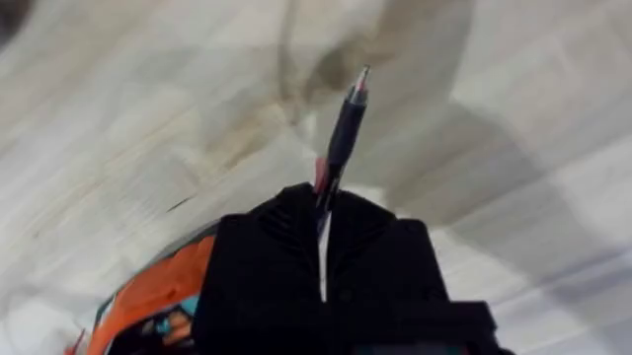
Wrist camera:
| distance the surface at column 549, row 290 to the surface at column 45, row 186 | 0.477 m |
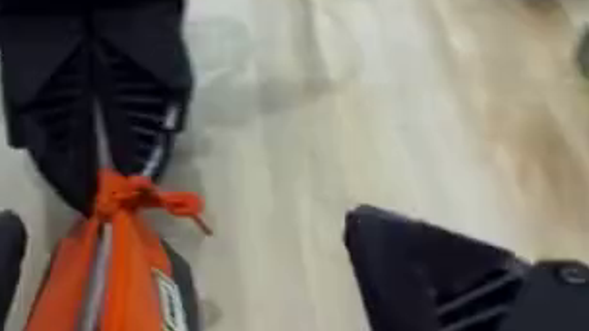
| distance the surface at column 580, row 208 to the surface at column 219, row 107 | 0.219 m |
